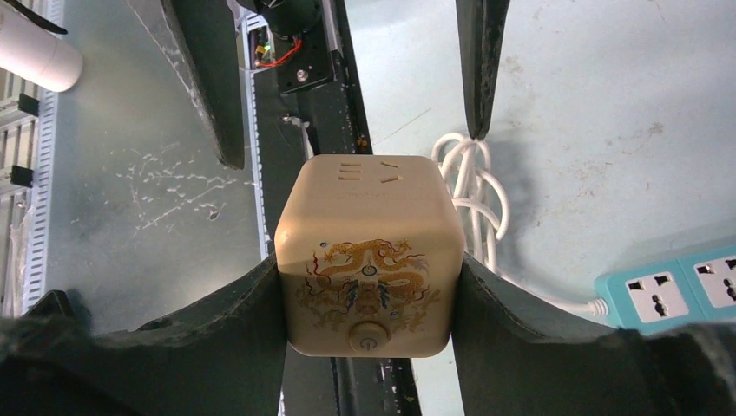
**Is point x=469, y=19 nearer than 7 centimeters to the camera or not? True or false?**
False.

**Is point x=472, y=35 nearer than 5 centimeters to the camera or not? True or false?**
False.

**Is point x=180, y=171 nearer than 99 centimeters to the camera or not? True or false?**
True.

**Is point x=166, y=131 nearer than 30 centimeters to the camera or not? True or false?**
False.

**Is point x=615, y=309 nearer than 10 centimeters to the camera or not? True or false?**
False.

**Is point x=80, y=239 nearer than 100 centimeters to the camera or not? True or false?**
True.

